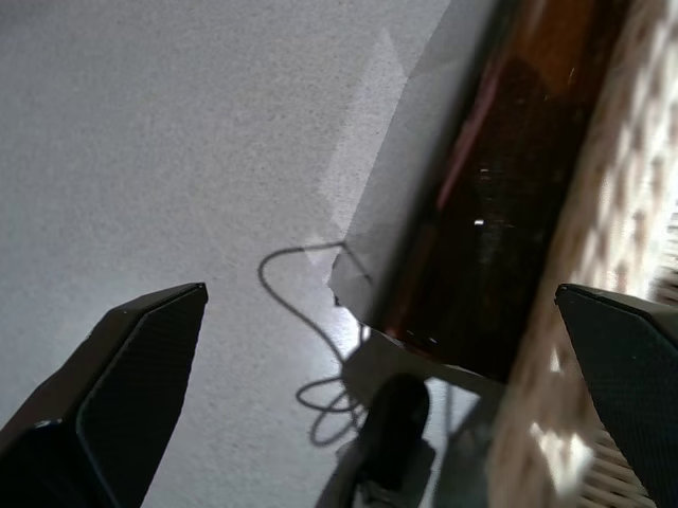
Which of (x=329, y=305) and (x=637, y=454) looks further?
(x=329, y=305)

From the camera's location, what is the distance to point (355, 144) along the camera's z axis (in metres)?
0.46

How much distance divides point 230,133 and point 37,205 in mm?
258

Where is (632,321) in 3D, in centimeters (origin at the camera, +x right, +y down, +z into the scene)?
(5.4, 1.2, 7.5)

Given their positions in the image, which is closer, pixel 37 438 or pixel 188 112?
pixel 37 438

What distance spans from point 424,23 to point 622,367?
473 millimetres

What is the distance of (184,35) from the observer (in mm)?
495

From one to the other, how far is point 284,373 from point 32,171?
15.69 inches

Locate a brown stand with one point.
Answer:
(499, 213)

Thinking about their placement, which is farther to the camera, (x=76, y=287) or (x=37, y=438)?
(x=76, y=287)

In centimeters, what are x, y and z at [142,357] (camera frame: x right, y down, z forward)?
(-3.7, 1.9, 8.0)

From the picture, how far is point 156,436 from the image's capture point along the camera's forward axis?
83 mm

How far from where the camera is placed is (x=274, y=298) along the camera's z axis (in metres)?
0.47

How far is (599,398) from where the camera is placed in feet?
0.28

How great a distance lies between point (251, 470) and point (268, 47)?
0.49m

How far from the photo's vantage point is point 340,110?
0.46 metres

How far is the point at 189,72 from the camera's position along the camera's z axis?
0.49m

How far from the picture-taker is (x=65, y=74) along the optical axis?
1.683ft
